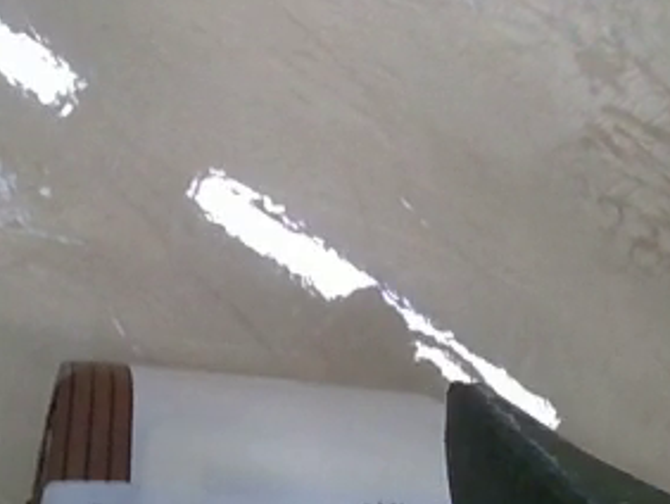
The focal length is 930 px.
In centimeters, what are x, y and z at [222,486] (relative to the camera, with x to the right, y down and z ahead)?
(-2.6, 5.3, 21.0)

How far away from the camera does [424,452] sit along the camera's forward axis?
0.759 feet

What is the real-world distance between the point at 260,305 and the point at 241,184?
0.133 feet

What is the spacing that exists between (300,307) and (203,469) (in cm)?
10.7

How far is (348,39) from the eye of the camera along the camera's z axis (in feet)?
1.038

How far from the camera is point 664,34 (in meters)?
0.351

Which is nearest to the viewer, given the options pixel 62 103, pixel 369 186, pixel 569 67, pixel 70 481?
pixel 70 481

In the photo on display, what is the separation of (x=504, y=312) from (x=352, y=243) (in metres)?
0.061

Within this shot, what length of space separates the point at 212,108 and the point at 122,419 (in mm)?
124

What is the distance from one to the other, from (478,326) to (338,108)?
0.297 ft

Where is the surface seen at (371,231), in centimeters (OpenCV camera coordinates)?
(1.2, -0.7, 31.8)

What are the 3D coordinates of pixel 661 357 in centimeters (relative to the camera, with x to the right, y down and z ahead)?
(12.0, 3.9, 35.1)

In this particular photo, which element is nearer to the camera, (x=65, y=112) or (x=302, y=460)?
(x=302, y=460)

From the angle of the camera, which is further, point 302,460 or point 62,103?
point 62,103

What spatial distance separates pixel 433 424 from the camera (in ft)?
0.799

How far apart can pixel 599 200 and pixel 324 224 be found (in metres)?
0.104

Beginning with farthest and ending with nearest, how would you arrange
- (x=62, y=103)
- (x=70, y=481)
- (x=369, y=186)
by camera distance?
(x=369, y=186) > (x=62, y=103) > (x=70, y=481)

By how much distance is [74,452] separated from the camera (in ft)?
0.683

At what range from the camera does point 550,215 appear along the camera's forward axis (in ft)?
1.107

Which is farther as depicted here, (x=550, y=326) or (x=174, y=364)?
(x=550, y=326)

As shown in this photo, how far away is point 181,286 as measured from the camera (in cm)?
30.0

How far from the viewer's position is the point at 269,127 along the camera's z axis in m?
0.308

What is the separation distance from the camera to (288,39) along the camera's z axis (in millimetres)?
310
